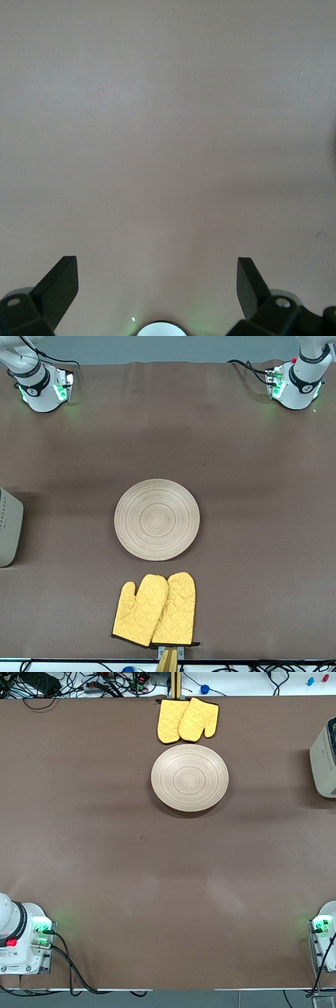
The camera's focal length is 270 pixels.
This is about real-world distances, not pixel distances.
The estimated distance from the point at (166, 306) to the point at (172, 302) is 0.020 m.
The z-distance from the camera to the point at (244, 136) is 0.600 m.
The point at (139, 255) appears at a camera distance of 0.675 m.
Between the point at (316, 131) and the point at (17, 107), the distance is 0.673 m.
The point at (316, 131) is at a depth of 0.588 m.
